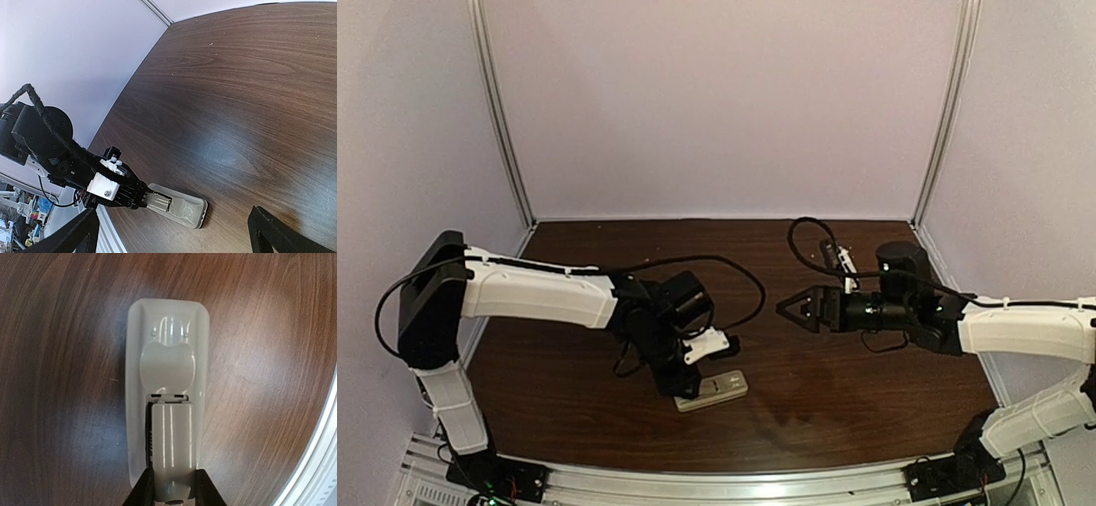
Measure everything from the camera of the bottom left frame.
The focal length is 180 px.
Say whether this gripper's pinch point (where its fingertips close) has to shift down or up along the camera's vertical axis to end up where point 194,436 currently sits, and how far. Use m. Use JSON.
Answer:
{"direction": "up", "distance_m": 0.026}

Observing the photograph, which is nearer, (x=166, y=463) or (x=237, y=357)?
(x=166, y=463)

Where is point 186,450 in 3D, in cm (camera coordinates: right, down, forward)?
(0.7, 3.4, 8.8)

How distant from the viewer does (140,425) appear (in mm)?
99

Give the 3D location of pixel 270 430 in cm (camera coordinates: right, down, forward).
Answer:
(8.3, 3.9, 13.2)

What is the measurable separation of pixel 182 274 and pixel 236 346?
0.064 meters

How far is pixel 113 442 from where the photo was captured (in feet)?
0.396

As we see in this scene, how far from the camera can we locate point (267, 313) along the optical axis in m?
0.117

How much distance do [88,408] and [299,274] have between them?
0.706 ft

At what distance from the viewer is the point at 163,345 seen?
0.303ft

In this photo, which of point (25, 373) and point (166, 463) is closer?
point (166, 463)

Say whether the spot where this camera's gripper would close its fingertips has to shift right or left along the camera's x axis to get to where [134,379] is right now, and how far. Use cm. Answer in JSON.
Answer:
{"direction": "left", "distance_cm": 2.2}

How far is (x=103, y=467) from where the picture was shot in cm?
12.3

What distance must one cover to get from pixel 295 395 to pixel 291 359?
32 millimetres

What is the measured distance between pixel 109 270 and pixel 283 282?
0.140 meters

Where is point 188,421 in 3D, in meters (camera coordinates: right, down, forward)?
(0.008, 0.019, 0.091)

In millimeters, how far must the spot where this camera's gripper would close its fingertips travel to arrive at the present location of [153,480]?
14

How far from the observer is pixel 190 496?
0.083 metres

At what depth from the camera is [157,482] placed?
0.083 meters

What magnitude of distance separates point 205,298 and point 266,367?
70 millimetres

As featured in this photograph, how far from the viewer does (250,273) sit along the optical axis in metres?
0.112

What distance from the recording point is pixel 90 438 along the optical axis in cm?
11.9

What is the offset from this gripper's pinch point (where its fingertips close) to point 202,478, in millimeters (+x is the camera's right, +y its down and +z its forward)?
(14, -7, -15)

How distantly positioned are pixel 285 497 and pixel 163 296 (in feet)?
0.786

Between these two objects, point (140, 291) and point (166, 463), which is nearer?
point (166, 463)
